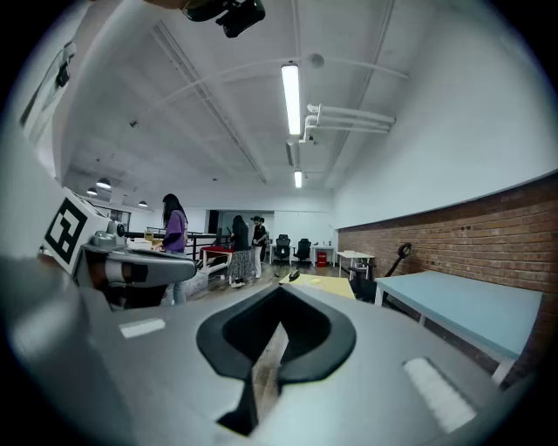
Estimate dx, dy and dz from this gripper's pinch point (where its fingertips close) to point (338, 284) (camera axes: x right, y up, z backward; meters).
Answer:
(0.513, -0.523, -0.924)

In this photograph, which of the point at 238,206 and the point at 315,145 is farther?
the point at 238,206

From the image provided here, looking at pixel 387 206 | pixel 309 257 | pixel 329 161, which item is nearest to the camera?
pixel 387 206

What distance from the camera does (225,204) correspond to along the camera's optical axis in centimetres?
586.1

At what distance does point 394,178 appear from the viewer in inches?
60.88

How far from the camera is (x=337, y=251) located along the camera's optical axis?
15.798ft

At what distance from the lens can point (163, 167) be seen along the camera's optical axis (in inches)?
165.96

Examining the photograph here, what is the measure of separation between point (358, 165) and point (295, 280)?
300.8cm

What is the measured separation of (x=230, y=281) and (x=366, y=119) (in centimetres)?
399.5

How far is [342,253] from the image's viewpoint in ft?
9.11

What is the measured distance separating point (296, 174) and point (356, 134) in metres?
1.90

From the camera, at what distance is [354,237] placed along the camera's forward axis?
3360mm

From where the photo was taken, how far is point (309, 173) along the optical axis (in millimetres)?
4237

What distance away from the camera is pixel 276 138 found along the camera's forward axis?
2.99m

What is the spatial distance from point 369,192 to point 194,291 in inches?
154.38

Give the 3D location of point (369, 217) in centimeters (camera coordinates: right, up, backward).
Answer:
(179.3, 3.3, -238.2)

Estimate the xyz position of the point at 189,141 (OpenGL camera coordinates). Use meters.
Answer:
(-2.618, 2.221, -2.989)

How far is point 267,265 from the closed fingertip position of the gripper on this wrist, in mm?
4721

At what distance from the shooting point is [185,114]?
6.727 ft

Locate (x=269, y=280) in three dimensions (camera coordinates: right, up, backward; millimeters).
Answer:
(-278, -1533, -3055)

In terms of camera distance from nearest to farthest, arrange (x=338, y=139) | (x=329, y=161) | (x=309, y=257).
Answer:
(x=338, y=139), (x=329, y=161), (x=309, y=257)

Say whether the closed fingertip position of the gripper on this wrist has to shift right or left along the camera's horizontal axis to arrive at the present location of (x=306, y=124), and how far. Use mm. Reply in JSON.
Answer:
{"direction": "right", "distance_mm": 385}

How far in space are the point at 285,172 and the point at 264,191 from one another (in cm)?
149.3

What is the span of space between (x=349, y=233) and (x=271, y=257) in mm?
2937

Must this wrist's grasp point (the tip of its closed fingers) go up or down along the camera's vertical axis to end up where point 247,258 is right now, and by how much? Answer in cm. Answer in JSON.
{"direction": "down", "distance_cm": 77.8}

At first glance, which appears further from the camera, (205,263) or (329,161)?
(329,161)

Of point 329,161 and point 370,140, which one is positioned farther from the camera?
point 329,161
